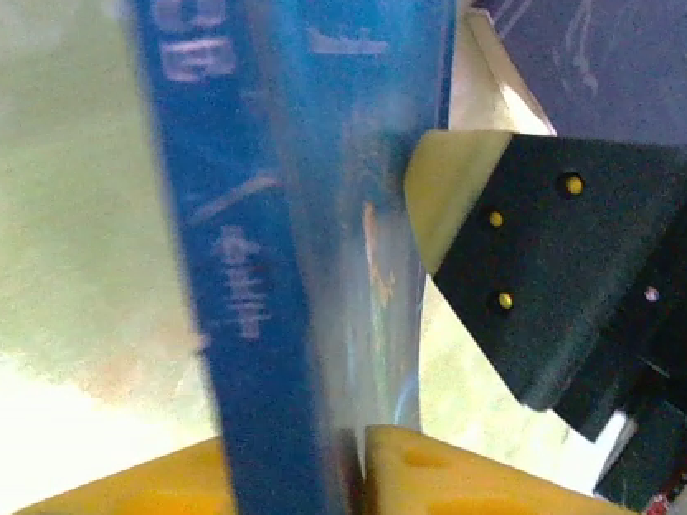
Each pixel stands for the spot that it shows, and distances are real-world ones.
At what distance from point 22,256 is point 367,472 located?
87 mm

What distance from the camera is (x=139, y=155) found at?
138mm

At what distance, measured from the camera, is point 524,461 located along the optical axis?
282 millimetres

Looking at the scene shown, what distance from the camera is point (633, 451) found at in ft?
0.414

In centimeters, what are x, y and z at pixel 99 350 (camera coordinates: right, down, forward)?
(-5.5, 2.1, 14.5)

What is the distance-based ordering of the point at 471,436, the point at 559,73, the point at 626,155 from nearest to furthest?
the point at 626,155
the point at 559,73
the point at 471,436

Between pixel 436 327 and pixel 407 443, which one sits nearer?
pixel 407 443

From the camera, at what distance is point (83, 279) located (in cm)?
13.8

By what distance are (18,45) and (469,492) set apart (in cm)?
10.9

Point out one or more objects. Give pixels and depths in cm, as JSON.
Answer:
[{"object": "blue book", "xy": [283, 147], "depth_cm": 4.6}]

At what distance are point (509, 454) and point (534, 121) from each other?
0.138m

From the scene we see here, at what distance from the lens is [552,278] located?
0.429 feet

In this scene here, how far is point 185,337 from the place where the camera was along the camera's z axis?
6.25 inches

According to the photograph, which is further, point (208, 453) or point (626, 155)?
point (626, 155)

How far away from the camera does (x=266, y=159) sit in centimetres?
4.6

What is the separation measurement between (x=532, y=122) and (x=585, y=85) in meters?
0.025

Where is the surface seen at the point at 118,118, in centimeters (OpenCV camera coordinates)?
(-4.7, -2.9, 13.3)

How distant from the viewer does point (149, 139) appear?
138 millimetres
